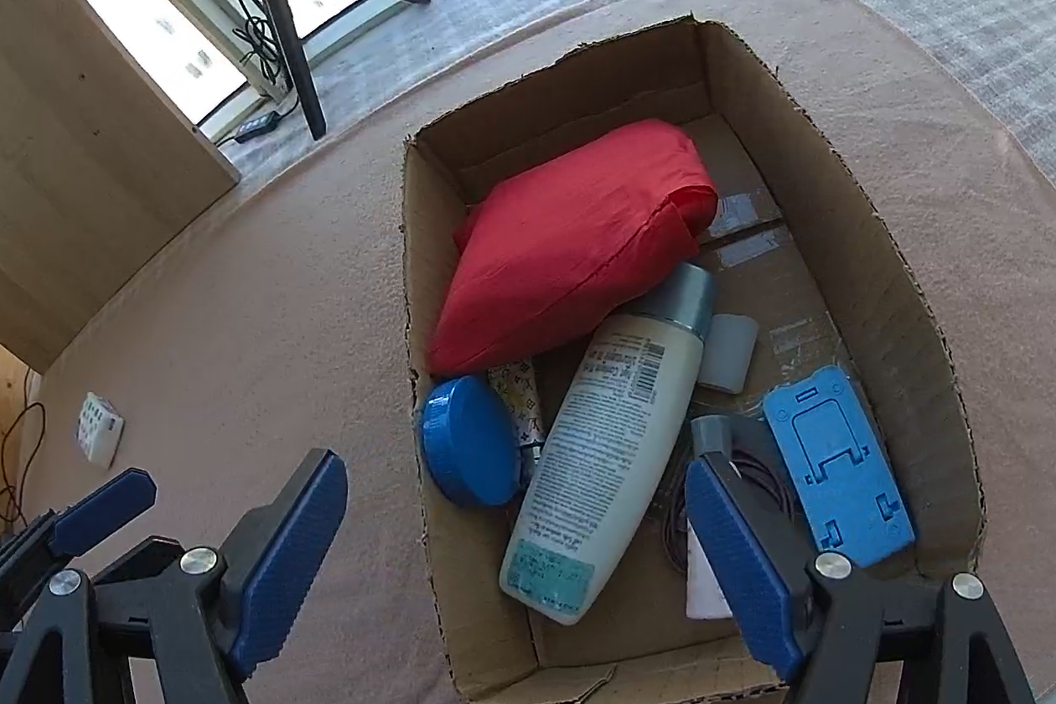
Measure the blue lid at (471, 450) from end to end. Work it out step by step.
True size ≈ 4.6 cm
Edges: (448, 382), (490, 506)
Size in pixels = √((490 - 448)² + (506 - 382)²) = 131 px
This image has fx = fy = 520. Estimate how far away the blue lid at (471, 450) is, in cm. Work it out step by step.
Depth = focal length · true size / size in pixels = 520 · 4.6 / 131 = 18.3 cm
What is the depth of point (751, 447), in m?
0.170
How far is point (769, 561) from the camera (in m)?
0.072
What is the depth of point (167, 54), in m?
0.432
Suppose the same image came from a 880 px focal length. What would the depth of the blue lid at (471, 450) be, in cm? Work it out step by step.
Depth = focal length · true size / size in pixels = 880 · 4.6 / 131 = 30.9 cm
